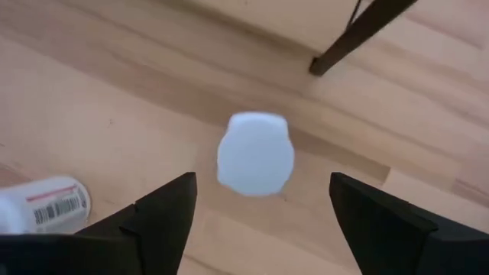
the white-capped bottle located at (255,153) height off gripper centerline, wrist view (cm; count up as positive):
0.4
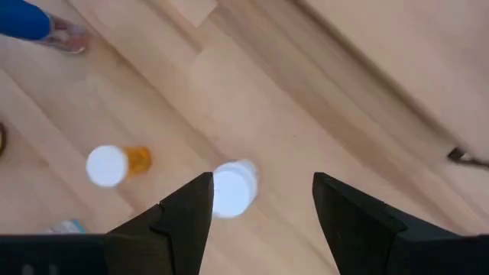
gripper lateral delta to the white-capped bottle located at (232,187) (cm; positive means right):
-1.9
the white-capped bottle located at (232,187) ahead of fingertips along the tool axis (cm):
9.7
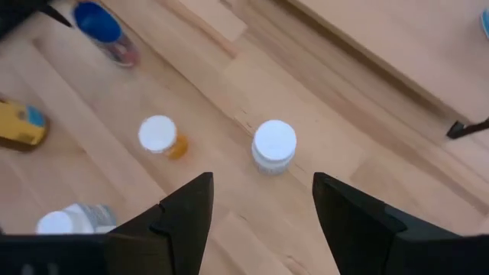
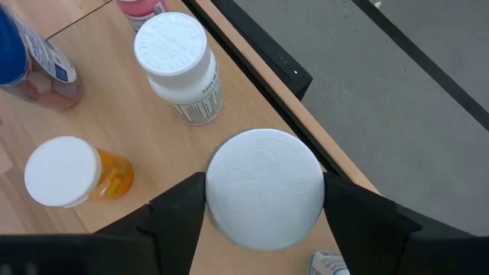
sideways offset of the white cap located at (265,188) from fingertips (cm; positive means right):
-0.2
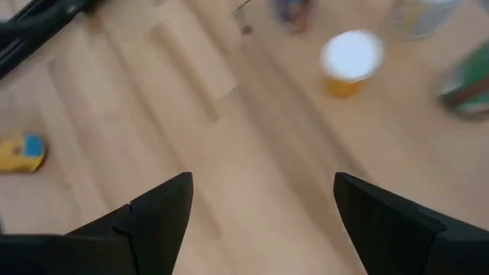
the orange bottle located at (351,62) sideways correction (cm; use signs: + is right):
8.6
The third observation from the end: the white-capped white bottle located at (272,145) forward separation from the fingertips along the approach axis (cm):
14.0
